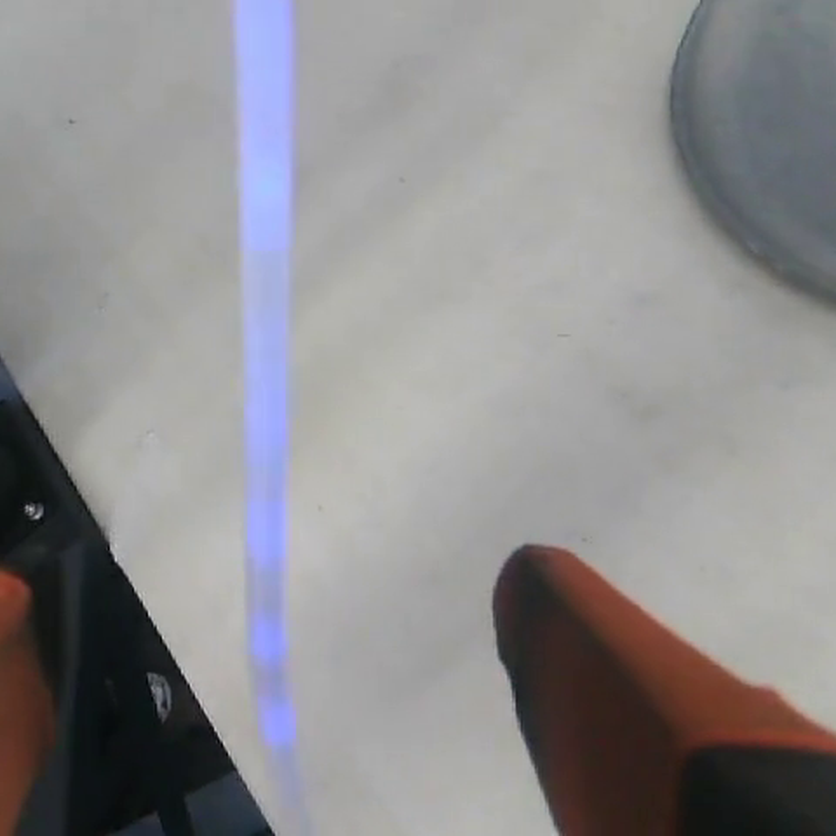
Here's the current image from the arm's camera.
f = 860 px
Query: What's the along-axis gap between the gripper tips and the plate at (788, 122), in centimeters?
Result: ~29.1 cm
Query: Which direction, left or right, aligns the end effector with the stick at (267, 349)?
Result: left
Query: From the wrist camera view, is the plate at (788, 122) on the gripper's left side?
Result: nope
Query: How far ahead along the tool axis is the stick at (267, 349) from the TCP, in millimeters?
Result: ~333 mm
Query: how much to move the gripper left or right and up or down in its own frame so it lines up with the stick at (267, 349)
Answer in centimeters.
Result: 1.2 cm left / 7.0 cm down
